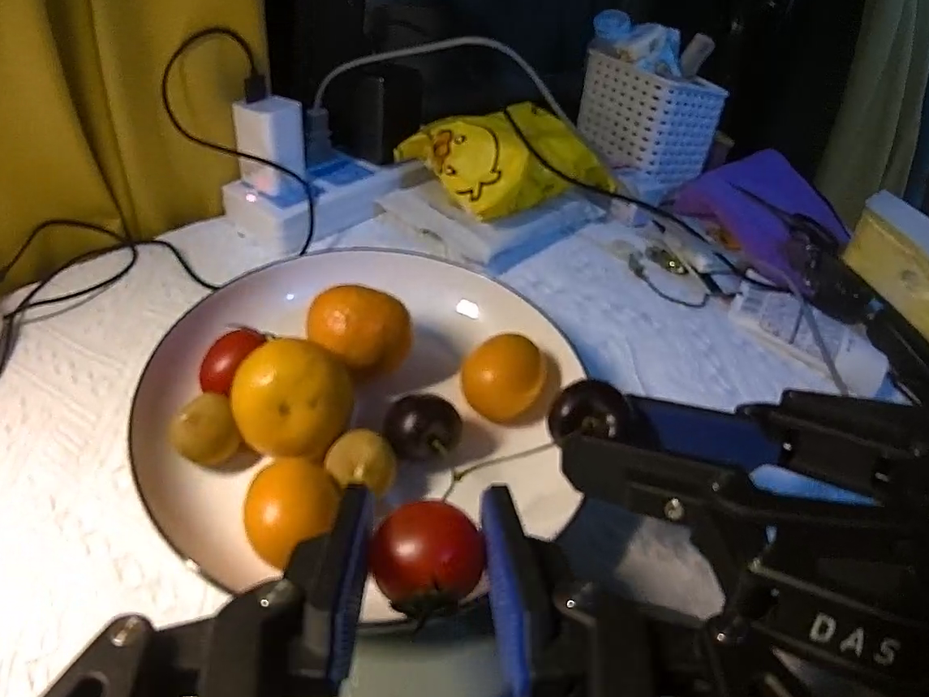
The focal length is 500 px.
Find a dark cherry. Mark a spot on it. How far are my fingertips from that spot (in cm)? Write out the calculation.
Where the fingertips would meet: at (422, 507), depth ≈ 13.1 cm
Dark cherry: at (422, 425), depth ≈ 17.2 cm
Ahead = object depth - fingertip depth = 17.2 - 13.1 = 4.1 cm
Right of the fingertips ≈ 0.0 cm
Down from the fingertips ≈ -1.8 cm
Straight-line distance = √(ahead² + right² + down²) = √(4.1² + 0.0² + (-1.8)²) = 4.5 cm
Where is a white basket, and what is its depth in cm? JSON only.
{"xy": [651, 113], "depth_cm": 31.6}
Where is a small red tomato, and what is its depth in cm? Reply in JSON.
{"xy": [226, 359], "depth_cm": 18.2}
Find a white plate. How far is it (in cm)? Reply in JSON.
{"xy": [492, 307], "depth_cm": 22.9}
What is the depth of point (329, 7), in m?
0.29
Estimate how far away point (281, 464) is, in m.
0.15
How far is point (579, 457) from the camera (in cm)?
13.4
